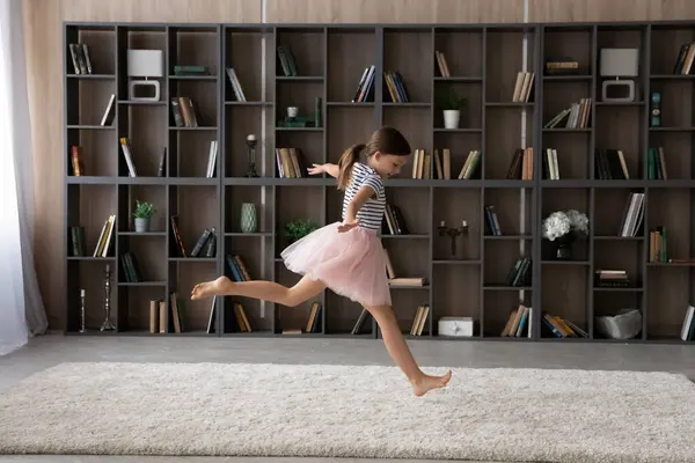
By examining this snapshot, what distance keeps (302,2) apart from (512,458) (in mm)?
4700

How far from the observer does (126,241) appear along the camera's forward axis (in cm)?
738

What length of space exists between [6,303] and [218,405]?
272 cm

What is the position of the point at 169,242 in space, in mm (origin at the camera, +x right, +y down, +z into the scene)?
(-1367, 85, 7164)

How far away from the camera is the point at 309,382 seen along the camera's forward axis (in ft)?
16.3

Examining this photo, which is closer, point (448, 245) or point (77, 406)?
point (77, 406)

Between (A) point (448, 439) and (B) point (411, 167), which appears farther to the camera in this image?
(B) point (411, 167)

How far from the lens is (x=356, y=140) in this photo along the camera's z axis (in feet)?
24.1

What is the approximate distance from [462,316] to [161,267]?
242 centimetres

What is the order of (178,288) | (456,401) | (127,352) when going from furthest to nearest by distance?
(178,288)
(127,352)
(456,401)

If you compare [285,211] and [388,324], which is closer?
[388,324]

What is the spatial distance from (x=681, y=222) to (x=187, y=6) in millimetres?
4220

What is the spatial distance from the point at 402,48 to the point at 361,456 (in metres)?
4.37

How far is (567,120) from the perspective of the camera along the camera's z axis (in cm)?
711

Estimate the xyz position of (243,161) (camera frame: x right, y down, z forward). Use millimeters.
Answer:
(-824, -557, 7406)

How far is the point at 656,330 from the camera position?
7238mm

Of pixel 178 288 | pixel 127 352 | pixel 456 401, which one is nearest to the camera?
pixel 456 401

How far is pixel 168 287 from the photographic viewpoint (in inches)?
281

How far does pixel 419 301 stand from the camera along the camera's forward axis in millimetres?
7348

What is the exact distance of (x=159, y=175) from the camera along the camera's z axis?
23.4ft

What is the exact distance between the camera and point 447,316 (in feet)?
24.1

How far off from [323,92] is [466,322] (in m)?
2.06

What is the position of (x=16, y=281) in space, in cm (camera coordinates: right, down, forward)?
(-237, 36, 667)
